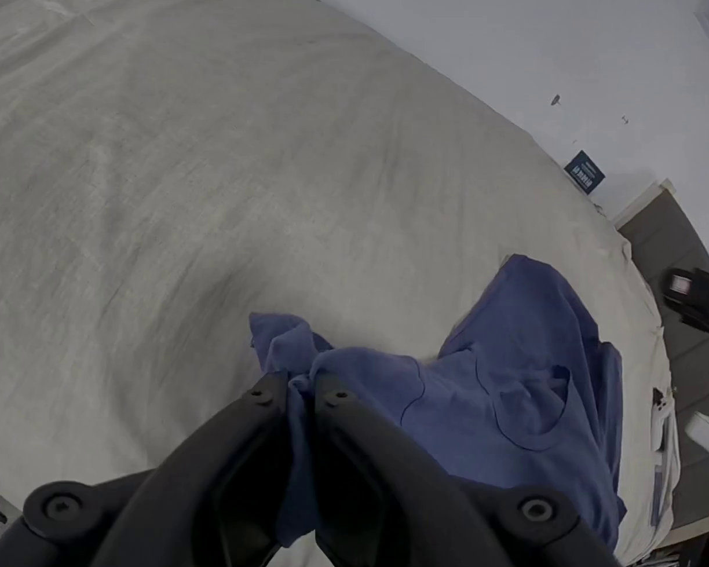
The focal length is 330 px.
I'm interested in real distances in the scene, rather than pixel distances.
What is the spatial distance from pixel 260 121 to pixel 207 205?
13.6 centimetres

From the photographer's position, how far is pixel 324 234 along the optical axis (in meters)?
0.282

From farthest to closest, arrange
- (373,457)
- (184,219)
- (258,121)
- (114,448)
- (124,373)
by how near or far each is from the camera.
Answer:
(258,121)
(184,219)
(124,373)
(114,448)
(373,457)

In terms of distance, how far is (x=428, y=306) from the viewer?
311 millimetres

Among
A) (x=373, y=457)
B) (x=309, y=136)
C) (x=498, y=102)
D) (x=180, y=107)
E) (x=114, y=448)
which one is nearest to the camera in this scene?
(x=373, y=457)

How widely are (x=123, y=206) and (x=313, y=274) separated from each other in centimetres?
15.7

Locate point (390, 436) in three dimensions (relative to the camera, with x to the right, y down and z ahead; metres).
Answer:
(0.010, 0.039, 0.079)

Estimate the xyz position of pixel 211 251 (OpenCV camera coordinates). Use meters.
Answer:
(-0.103, -0.021, 0.220)

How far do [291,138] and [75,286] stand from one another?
9.97 inches

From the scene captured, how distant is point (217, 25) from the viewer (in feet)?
1.205

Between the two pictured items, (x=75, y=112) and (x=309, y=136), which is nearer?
(x=75, y=112)

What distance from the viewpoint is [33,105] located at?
0.169 metres

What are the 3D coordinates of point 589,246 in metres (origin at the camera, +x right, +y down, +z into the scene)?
(0.606, -0.068, 0.709)

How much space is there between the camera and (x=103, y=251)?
0.175 meters

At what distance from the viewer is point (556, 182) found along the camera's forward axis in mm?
837

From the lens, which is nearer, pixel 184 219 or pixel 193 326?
pixel 193 326

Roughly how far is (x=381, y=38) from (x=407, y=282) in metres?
0.805

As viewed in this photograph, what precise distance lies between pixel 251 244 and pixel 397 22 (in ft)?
3.306

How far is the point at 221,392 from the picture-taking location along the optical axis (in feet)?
0.605

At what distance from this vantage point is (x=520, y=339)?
0.353 m

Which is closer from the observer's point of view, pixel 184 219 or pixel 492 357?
pixel 184 219

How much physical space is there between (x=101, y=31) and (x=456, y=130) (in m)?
0.632

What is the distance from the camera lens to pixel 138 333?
17.0cm
